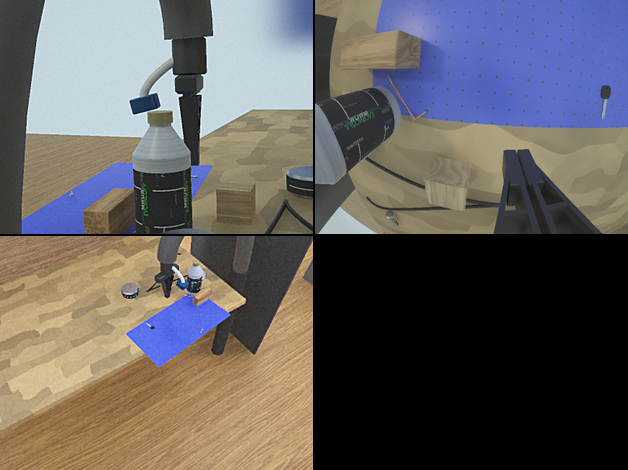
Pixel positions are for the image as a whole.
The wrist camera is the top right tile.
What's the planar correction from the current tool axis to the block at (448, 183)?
left by 6.2 cm; down by 4.5 cm
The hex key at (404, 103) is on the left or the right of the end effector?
left
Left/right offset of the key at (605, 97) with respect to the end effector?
right by 13.7 cm
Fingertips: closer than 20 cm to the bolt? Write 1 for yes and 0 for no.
0
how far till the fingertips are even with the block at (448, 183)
1.7 cm
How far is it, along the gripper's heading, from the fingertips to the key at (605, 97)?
5.6 cm
